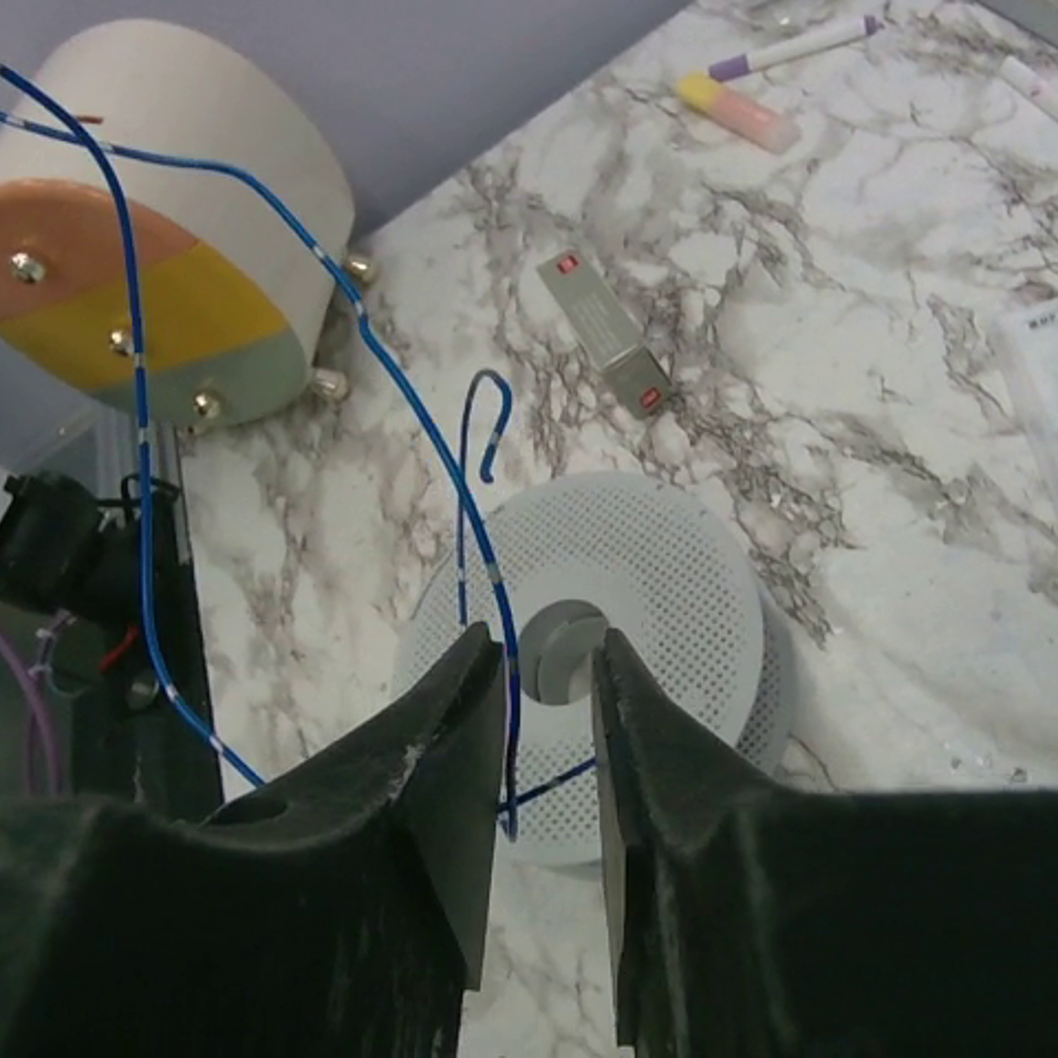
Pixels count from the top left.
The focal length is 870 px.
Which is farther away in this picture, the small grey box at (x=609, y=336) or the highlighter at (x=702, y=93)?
the highlighter
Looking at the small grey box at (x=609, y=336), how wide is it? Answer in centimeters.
3.2 cm
